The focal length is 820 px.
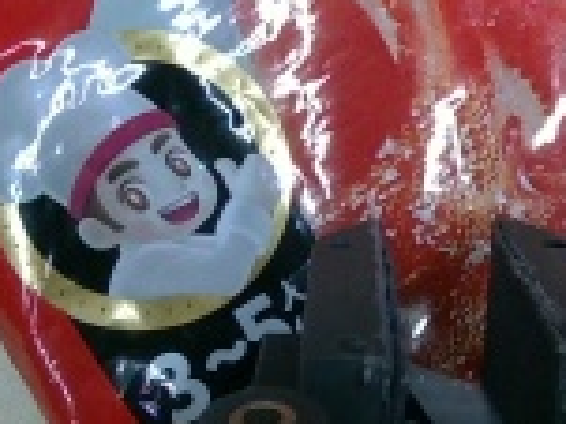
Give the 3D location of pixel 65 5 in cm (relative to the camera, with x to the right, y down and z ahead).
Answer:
(-2.5, -2.4, 10.0)

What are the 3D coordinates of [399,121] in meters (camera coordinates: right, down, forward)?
(0.013, -0.010, 0.091)

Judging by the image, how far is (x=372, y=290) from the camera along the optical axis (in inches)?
3.08

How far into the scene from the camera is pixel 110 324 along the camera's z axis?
10.6cm

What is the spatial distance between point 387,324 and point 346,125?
0.027 metres

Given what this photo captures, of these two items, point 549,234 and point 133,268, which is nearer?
point 549,234

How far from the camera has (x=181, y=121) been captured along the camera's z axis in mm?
98

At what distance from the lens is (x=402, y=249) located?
0.091 meters

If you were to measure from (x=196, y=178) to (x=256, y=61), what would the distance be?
15 millimetres

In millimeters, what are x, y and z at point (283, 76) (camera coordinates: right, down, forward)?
(0, -15, 93)

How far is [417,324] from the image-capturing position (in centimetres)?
9.1

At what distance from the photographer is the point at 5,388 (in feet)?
0.427

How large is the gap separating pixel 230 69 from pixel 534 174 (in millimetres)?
36

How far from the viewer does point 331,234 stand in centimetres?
9.1

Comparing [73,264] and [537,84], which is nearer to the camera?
[537,84]

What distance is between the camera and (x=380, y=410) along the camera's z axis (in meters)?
0.070

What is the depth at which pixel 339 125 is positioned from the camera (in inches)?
3.63

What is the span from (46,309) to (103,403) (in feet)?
0.062

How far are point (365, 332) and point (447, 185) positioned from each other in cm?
2.5
